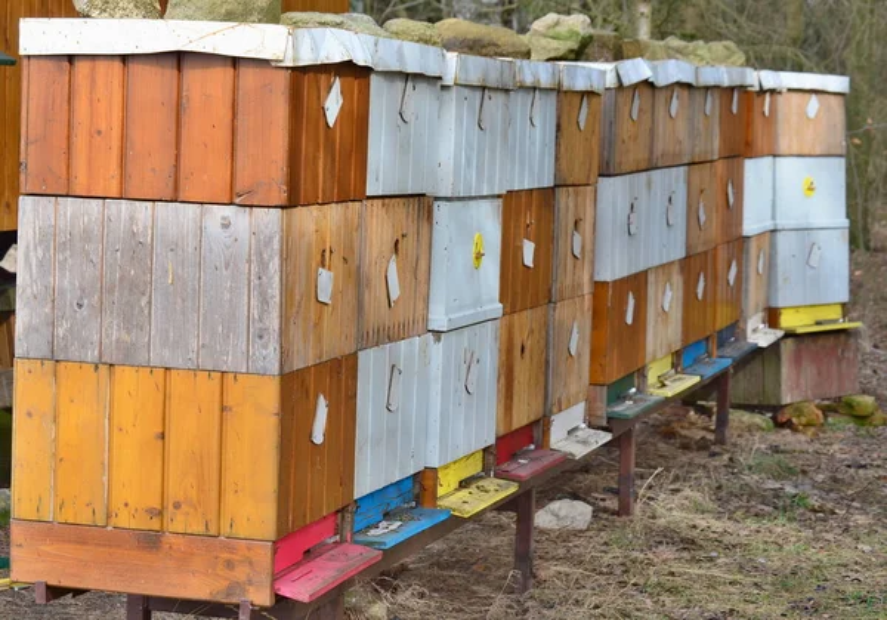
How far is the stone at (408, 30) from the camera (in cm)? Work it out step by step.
Opposite edges: (382, 25), (439, 35)
Physical span ≈ 22.6 cm
Span in pixels = √((439 − 382)² + (35 − 25)²) = 58 px
Focal length ≈ 1510 px
Depth = focal length × physical span ÷ span in pixels = 1510 × 22.6 ÷ 58 = 588.4 cm
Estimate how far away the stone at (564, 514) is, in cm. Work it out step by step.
Opposite edges: (535, 514), (592, 514)
Physical span ≈ 34.8 cm
Span in pixels = 592 − 535 = 57 px
Depth = focal length × physical span ÷ span in pixels = 1510 × 34.8 ÷ 57 = 921.9 cm
